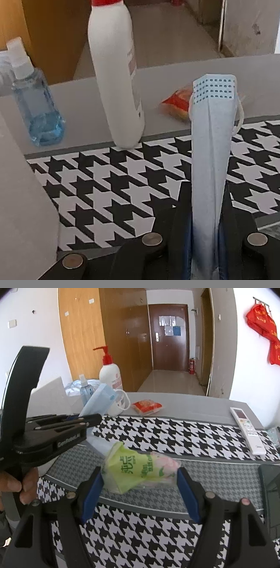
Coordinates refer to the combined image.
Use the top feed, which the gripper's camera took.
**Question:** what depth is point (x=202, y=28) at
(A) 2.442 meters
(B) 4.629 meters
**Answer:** A

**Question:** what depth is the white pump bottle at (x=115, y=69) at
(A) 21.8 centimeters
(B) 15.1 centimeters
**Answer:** A

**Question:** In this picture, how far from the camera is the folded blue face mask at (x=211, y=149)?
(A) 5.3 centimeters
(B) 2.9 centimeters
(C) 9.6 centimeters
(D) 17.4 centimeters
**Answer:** C

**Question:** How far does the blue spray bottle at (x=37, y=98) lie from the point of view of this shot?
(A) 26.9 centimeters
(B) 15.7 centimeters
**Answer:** A

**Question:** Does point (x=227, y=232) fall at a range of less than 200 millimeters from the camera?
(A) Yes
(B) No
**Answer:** A

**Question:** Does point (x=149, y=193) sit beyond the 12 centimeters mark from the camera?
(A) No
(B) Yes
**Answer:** B

